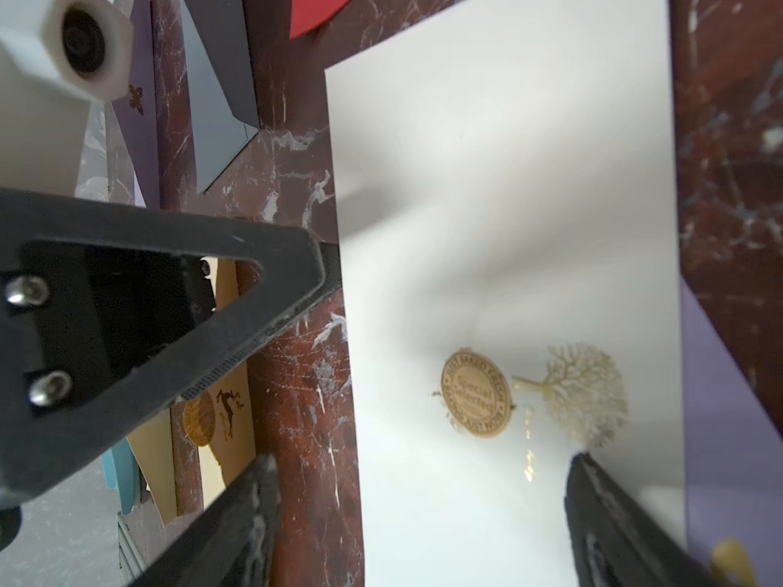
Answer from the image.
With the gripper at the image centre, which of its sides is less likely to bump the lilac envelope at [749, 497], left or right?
left
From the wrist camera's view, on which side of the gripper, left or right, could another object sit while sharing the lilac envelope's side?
right
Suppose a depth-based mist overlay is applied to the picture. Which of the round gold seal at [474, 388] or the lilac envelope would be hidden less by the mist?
the lilac envelope
